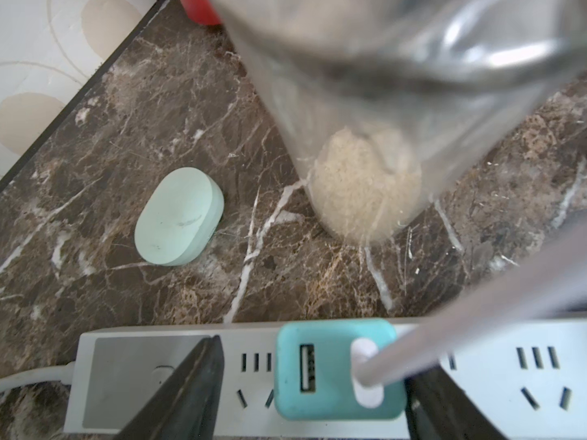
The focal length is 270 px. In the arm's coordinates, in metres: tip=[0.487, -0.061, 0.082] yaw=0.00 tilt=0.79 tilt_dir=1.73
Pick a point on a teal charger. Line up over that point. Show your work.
Teal charger: at (337, 368)
Where the gripper would land: (308, 350)
Gap right in the picture ≈ 0.010 m
Gap up in the picture ≈ -0.003 m
Picture right, in the arm's axes = (cos(yaw), sin(yaw)) = (cos(0.00), sin(0.00)) = (1.000, 0.000)
Picture up, in the arm's axes = (-sin(yaw), cos(yaw)) = (0.000, 1.000)
Move = gap right * picture right + gap up * picture up = 0.010 * (1.000, 0.000) + (-0.003) * (0.000, 1.000) = (0.010, -0.003) m
New position = tip + move = (0.487, -0.061) + (0.010, -0.003) = (0.497, -0.064) m
Length of the move = sqrt(0.010^2 + (-0.003)^2) = 0.010 m
Lined up to begin with (within 0.02 m)? 0.010 < 0.02, so yes
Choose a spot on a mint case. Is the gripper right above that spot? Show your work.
Mint case: at (179, 215)
Where the gripper would land: (308, 350)
Gap right in the picture ≈ -0.086 m
Gap up in the picture ≈ 0.058 m
Picture right, in the arm's axes = (cos(yaw), sin(yaw)) = (cos(0.00), sin(0.00)) = (1.000, 0.000)
Picture up, in the arm's axes = (-sin(yaw), cos(yaw)) = (0.000, 1.000)
Move = gap right * picture right + gap up * picture up = -0.086 * (1.000, 0.000) + 0.058 * (0.000, 1.000) = (-0.086, 0.058) m
New position = tip + move = (0.487, -0.061) + (-0.086, 0.058) = (0.401, -0.003) m
Length of the move = sqrt((-0.086)^2 + 0.058^2) = 0.104 m
Lined up (within 0.02 m)? 0.104 >= 0.02, so no
